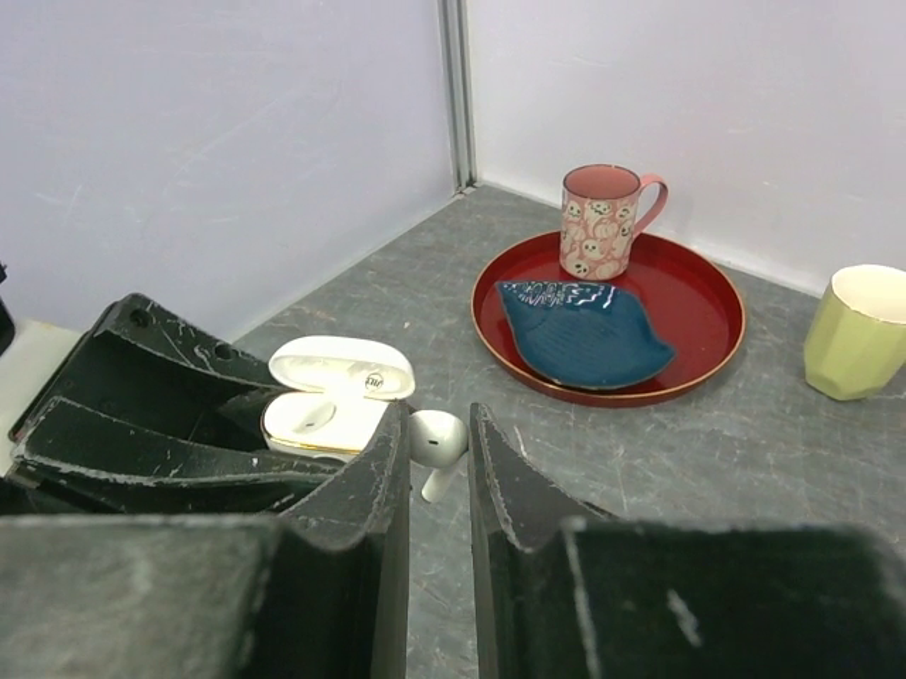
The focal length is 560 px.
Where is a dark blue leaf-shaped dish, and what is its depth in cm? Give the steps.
Location: (583, 335)
Edges: (514, 335), (656, 335)
Size in the image = 656 − 514 = 142 px
Real size ≈ 14.6 cm
Distance = focal length × real size ÷ size in the image = 560 × 14.6 ÷ 142 = 57.6 cm
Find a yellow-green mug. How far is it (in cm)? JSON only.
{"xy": [857, 335], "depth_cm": 46.9}
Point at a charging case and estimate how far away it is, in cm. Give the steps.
Location: (344, 378)
Edges: (330, 458), (346, 337)
Size in the image = √((346 − 330)² + (458 − 337)²) = 122 px
Real size ≈ 4.3 cm
Distance = focal length × real size ÷ size in the image = 560 × 4.3 ÷ 122 = 19.7 cm
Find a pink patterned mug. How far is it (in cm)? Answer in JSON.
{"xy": [599, 229], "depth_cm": 63.5}
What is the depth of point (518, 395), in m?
0.574
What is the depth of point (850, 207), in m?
0.600
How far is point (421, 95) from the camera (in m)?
0.834
